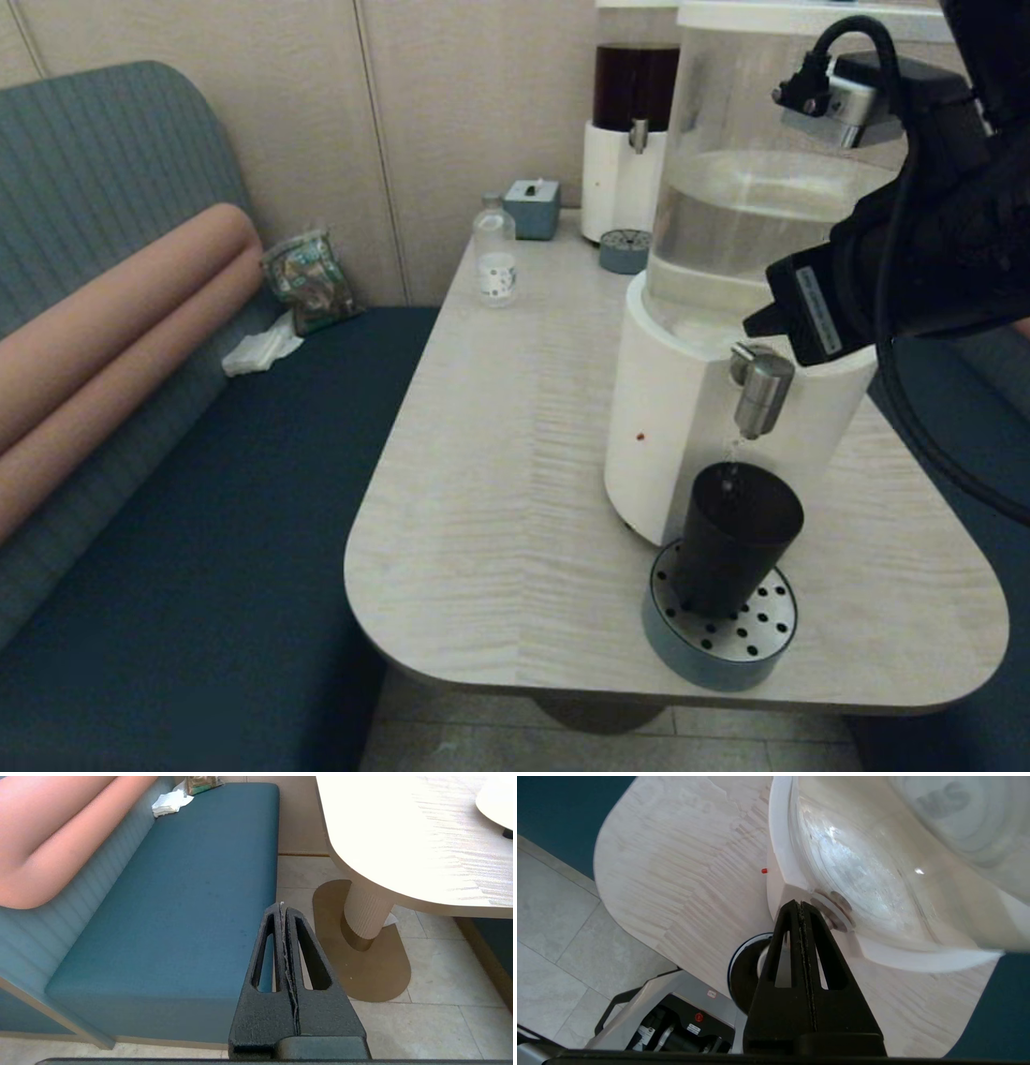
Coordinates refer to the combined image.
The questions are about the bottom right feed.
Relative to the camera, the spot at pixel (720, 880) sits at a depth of 402 mm.
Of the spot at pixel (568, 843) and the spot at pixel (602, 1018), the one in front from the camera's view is the spot at pixel (568, 843).
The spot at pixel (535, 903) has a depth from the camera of 1253 mm.
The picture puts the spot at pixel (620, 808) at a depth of 406 mm.
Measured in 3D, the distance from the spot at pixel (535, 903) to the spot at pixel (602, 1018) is 756 mm.
